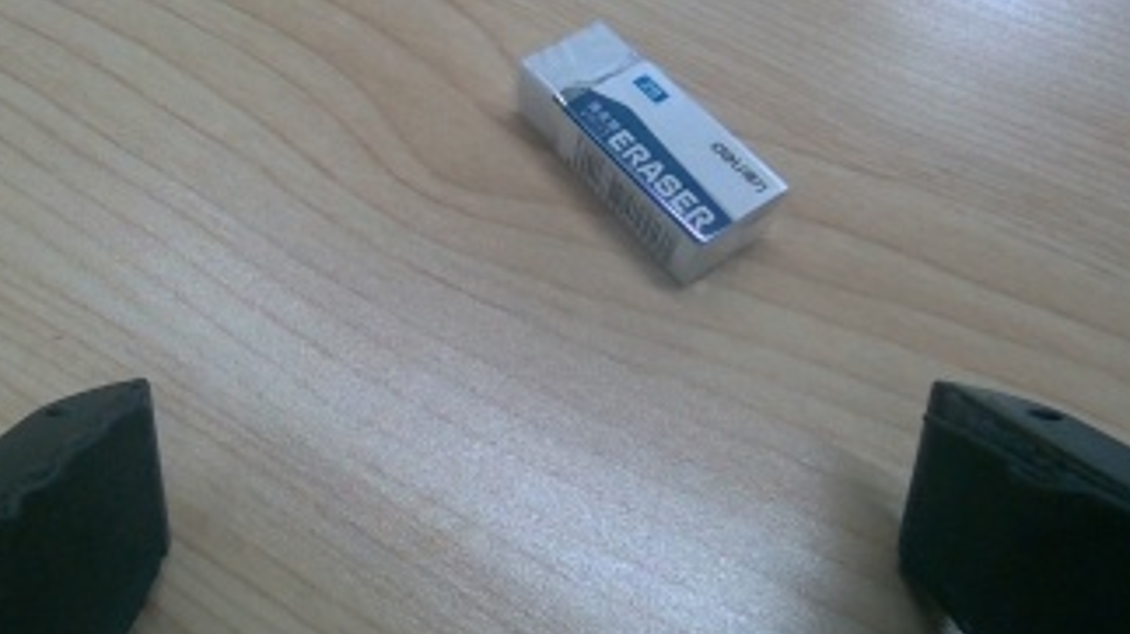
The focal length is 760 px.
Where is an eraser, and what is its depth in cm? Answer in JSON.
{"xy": [659, 159], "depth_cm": 11.1}
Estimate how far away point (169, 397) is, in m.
0.11
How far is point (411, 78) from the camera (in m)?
0.13
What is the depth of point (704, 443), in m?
0.10
